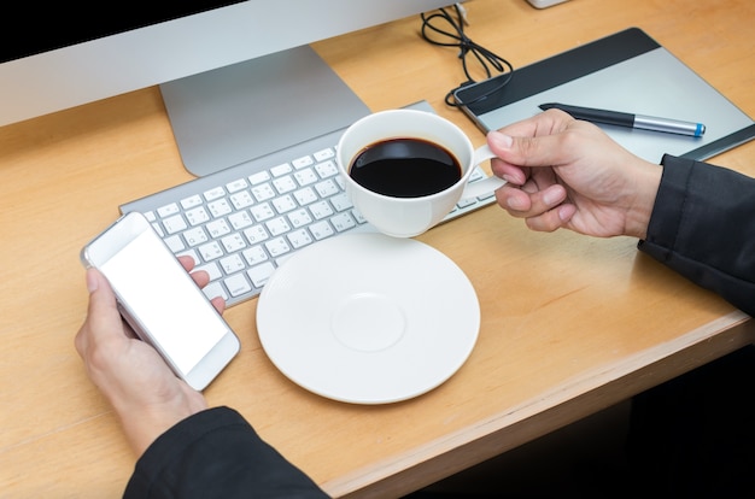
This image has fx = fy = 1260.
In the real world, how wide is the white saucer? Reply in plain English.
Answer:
The estimated width of the white saucer is 15 cm.
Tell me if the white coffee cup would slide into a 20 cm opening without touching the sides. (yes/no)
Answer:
Yes.
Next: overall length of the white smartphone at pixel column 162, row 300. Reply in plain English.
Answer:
Lengthwise, the white smartphone at pixel column 162, row 300 comes in at around 12 cm.
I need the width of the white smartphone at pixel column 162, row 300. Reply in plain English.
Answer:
The width of the white smartphone at pixel column 162, row 300 is 5 cm.
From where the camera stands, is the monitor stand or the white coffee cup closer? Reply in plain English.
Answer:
Between the monitor stand and the white coffee cup, the one that comes first in depth is the white coffee cup.
